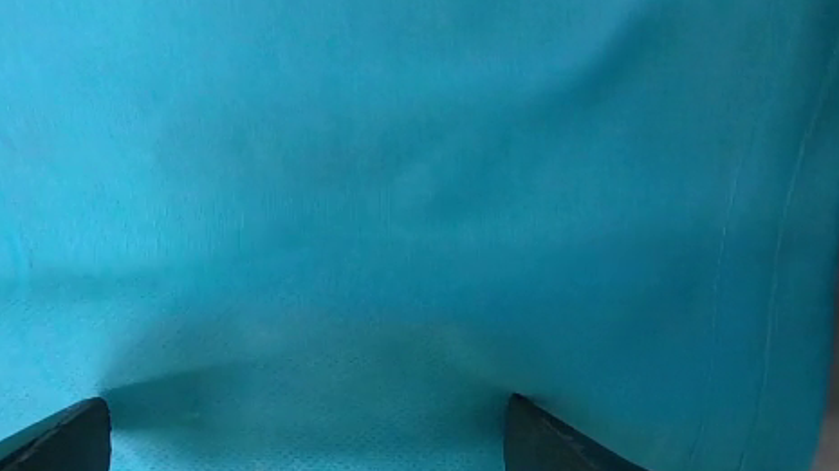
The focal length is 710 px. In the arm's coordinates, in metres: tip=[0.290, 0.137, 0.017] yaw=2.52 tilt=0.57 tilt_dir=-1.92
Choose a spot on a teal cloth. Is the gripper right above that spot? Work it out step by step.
Teal cloth: at (304, 181)
Spot straight below the gripper: (309, 406)
Error right in the image ≈ -0.001 m
Error up in the image ≈ 0.049 m
Image right, in the arm's axes = (cos(yaw), sin(yaw)) = (cos(2.52), sin(2.52)) = (-0.813, 0.582)
Image up, in the arm's axes = (-sin(yaw), cos(yaw)) = (-0.582, -0.813)
Move = error right · image right + error up · image up = -0.001 · (-0.813, 0.582) + 0.049 · (-0.582, -0.813) = (-0.028, -0.040) m
Target = tip + move = (0.290, 0.137) + (-0.028, -0.040) = (0.262, 0.097) m
Distance to move = √((-0.028)² + (-0.040)²) = 0.049 m
Lined up (within 0.02 m)? 0.049 ≥ 0.02, so no
